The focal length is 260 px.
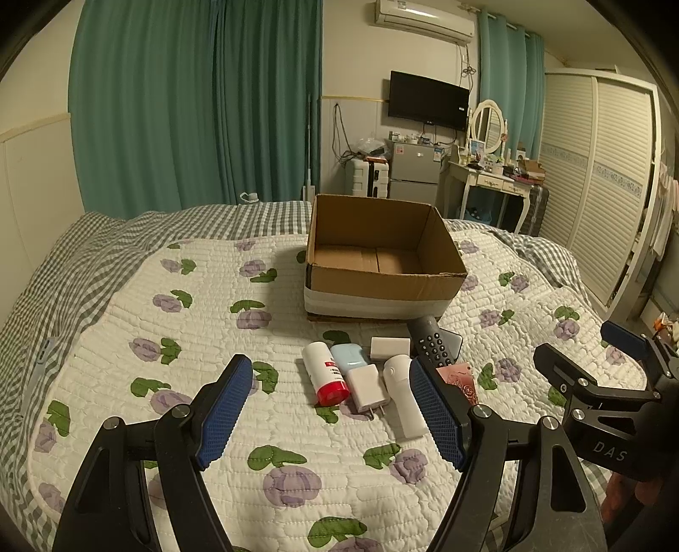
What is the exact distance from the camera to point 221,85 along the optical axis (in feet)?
5.198

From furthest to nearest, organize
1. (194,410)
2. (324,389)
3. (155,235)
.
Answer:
(155,235)
(324,389)
(194,410)

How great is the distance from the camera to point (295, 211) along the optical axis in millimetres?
607

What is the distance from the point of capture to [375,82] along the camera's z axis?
1.648 meters

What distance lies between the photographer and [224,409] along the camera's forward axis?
0.084 meters

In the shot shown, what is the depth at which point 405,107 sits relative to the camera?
5.636 feet

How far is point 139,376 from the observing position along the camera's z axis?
0.219 meters

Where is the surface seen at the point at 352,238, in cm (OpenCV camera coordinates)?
(4.4, -10.0, 49.2)

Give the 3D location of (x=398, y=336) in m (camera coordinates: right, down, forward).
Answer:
(0.103, 0.068, 0.376)

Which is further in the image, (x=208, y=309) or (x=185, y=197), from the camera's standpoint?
(x=185, y=197)

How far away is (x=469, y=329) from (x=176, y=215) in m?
0.774

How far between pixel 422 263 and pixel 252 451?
42.6cm

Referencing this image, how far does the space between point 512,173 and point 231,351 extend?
96.46 inches

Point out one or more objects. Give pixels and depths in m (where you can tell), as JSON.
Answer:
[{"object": "red cap", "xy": [332, 393], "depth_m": 0.271}, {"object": "light blue case", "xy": [348, 356], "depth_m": 0.330}, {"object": "white adapter", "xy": [390, 347], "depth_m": 0.323}, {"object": "white bottle", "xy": [405, 395]}, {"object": "grey checked sheet", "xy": [85, 263]}, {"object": "black remote", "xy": [431, 342], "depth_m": 0.318}]

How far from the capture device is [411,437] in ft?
0.803

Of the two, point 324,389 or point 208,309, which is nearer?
point 324,389

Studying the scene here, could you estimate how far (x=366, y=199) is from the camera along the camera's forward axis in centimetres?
43.2

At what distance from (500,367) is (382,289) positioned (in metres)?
0.214
